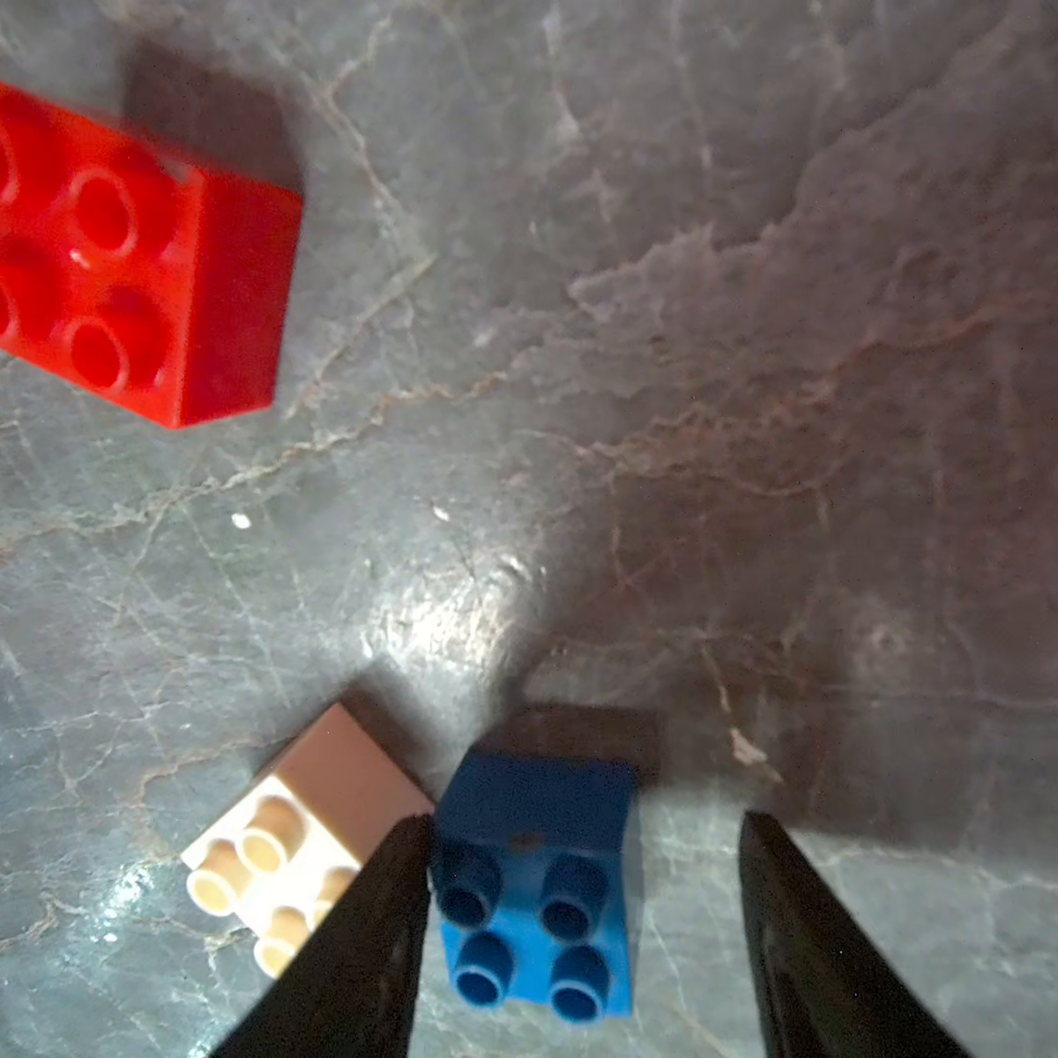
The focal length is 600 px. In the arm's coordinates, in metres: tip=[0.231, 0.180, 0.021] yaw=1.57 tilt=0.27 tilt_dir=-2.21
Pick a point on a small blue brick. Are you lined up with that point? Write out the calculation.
Small blue brick: pixel (537, 860)
Going straight down, the gripper lands at: (582, 858)
Error right in the picture ≈ -0.006 m
Error up in the picture ≈ 0.002 m
Picture right, in the arm's axes = (cos(yaw), sin(yaw)) = (cos(1.57), sin(1.57)) = (0.001, 1.000)
Picture up, in the arm's axes = (-sin(yaw), cos(yaw)) = (-1.000, 0.001)
Move = error right × picture right + error up × picture up = -0.006 × (0.001, 1.000) + 0.002 × (-1.000, 0.001) = (-0.002, -0.006) m
Goal = tip + move = (0.231, 0.180) + (-0.002, -0.006) = (0.229, 0.174) m
Length of the move = √((-0.002)² + (-0.006)²) = 0.006 m
Lined up (within 0.02 m)? 0.006 < 0.02, so yes
